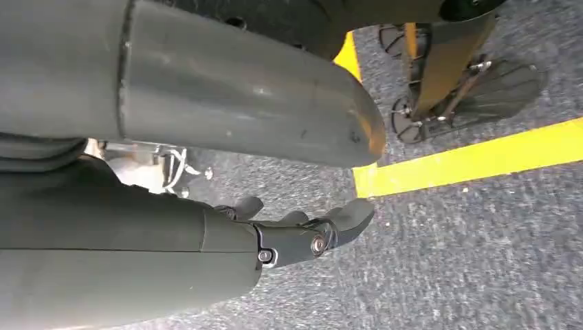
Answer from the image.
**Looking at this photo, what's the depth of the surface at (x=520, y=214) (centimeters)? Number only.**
58.4

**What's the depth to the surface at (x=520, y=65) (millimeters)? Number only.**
589

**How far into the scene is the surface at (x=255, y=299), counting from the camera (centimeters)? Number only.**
107.5

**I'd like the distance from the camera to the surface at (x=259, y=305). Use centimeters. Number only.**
105.9

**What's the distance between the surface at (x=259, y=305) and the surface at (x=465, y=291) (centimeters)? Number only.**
68.4

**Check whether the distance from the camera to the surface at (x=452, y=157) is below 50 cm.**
Nope.

